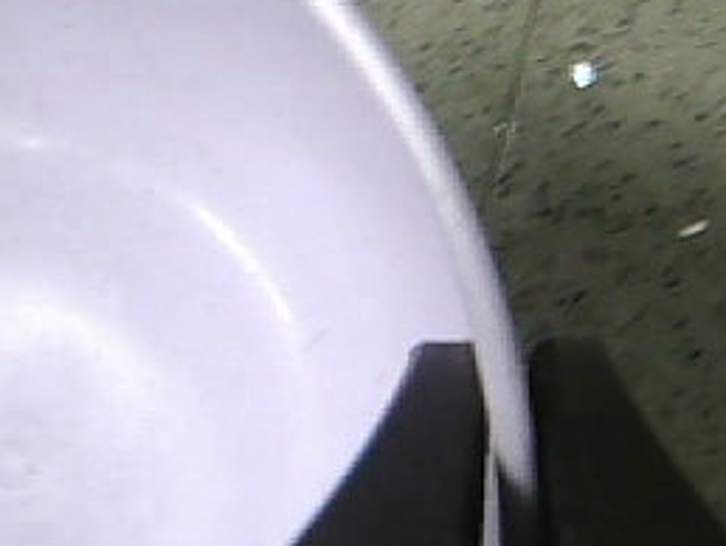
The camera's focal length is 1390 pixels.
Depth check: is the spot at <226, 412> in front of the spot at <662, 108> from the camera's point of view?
yes
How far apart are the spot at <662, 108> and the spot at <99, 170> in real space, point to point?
My estimate is 5.9 inches.
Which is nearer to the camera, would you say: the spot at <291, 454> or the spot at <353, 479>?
That would be the spot at <353, 479>.
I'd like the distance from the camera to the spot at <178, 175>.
Depth: 6.3 inches.
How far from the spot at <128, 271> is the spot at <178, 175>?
That's roughly 0.5 inches.
